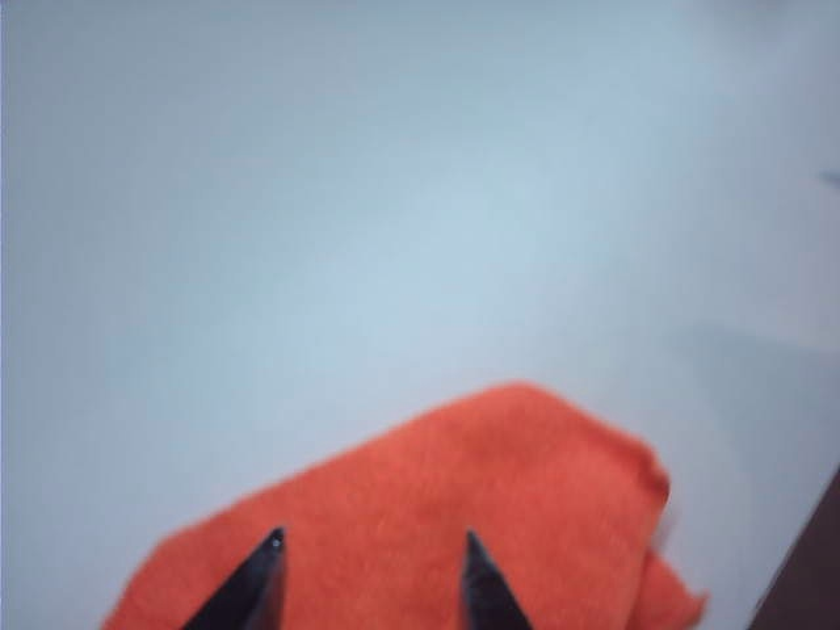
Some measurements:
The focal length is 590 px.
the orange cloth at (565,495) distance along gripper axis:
8 centimeters.
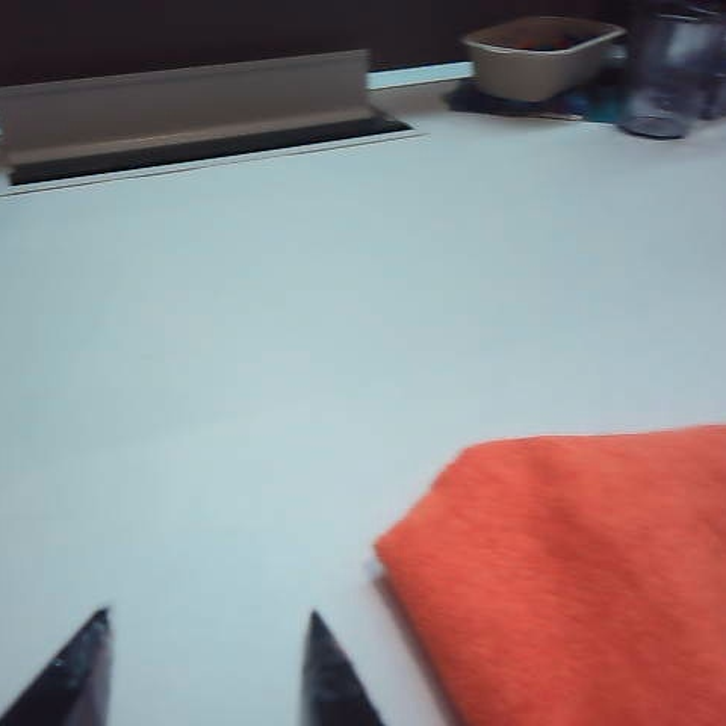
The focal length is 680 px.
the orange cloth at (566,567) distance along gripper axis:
10 centimeters.
